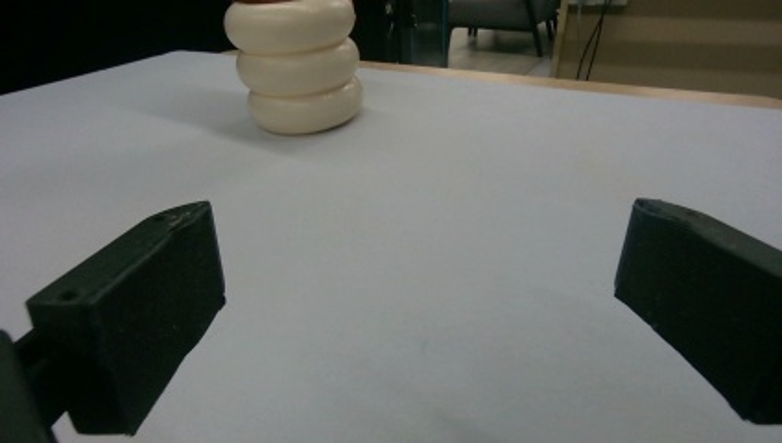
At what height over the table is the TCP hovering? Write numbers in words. Six centimetres
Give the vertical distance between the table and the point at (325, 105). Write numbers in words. Two centimetres
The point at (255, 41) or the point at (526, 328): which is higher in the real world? The point at (255, 41)
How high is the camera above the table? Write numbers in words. Thirteen centimetres
